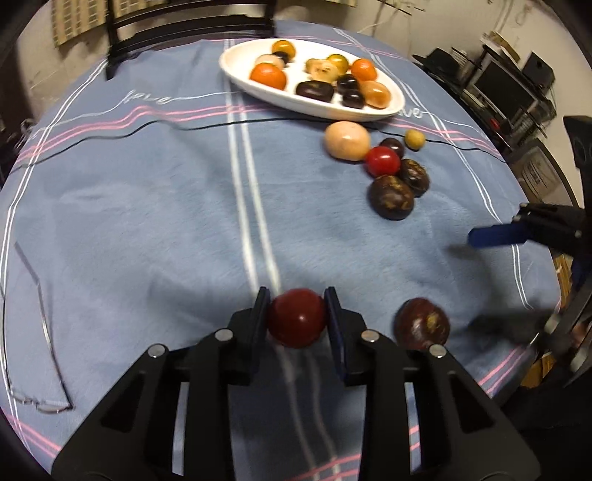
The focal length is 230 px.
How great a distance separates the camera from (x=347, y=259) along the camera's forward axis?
158mm

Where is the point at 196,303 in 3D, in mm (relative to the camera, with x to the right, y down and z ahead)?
(-61, 42, 125)

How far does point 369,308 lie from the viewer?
14.2 cm

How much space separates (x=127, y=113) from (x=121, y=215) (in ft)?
0.49

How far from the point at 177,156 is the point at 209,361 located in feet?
0.56

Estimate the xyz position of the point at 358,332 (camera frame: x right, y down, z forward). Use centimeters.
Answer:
(2.5, 3.9, 8.2)

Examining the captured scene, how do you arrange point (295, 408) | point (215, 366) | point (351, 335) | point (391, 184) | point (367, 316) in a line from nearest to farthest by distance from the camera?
point (215, 366) < point (351, 335) < point (295, 408) < point (367, 316) < point (391, 184)

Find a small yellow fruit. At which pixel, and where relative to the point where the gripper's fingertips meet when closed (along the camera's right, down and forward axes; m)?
[414,138], offset (0.144, -0.151, 0.101)

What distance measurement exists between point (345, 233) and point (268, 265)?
0.208 ft

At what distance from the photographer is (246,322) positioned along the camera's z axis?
0.09 m

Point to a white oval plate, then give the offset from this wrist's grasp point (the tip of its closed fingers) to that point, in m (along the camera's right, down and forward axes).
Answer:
[322, 110], offset (0.026, -0.155, 0.067)

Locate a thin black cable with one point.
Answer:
[221, 123]

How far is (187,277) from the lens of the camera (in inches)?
5.18

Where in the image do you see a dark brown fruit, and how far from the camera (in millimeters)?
(422,324), 126 millimeters

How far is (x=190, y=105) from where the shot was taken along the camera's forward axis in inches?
8.34

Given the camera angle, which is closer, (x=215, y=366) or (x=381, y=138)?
(x=215, y=366)

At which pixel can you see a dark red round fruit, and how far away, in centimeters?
(298, 318), 10.1 centimeters

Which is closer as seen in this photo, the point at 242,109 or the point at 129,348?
the point at 129,348

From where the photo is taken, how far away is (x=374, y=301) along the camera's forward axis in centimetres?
14.5

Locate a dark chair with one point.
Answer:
(184, 33)

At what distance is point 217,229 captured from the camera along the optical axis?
15.0 cm

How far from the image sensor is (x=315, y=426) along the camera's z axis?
0.332 ft

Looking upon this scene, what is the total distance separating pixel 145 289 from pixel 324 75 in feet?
1.00
